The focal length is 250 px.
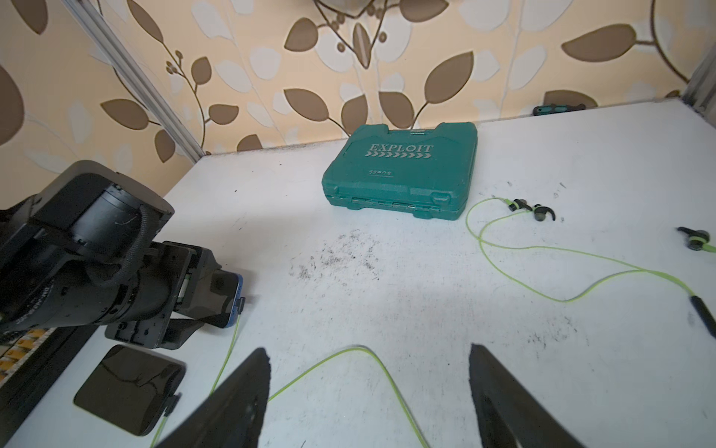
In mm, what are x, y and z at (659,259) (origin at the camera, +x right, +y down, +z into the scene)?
(335, 43, 284)

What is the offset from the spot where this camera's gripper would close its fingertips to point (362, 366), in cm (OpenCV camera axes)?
(-0.2, 10.6, 19.2)

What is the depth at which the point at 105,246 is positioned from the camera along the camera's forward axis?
0.635ft

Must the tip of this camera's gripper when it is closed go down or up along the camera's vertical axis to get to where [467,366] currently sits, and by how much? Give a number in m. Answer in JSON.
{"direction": "down", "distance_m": 0.093}

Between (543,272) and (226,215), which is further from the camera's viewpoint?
(226,215)

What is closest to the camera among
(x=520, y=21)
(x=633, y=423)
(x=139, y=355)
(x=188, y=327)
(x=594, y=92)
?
(x=633, y=423)

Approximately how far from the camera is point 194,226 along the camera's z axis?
1.836 feet

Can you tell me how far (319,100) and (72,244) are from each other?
1.643ft

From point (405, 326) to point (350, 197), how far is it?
212 millimetres

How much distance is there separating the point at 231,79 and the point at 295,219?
36.7 cm

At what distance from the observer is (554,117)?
50.3cm

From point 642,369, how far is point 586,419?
0.07 metres

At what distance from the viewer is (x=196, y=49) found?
553mm

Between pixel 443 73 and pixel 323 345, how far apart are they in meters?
0.53

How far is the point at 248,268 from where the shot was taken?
0.43 m

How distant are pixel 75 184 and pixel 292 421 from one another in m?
0.27

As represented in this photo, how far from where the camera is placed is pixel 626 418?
0.691 feet

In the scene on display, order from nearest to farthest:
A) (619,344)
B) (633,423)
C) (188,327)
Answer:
(633,423), (619,344), (188,327)

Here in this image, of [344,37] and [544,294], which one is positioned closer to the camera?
[544,294]

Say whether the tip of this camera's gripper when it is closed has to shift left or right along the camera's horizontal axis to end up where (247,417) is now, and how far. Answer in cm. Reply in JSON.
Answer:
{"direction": "left", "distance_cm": 3.9}

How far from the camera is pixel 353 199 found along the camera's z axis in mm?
427

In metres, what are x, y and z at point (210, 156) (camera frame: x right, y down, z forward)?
(-0.480, -0.183, 0.785)

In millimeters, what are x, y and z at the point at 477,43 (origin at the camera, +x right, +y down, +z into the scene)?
(219, -314, 482)

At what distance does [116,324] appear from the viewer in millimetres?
243

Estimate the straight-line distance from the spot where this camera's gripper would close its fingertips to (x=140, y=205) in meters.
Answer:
0.22

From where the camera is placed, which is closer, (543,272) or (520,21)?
(543,272)

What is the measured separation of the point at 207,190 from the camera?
0.65m
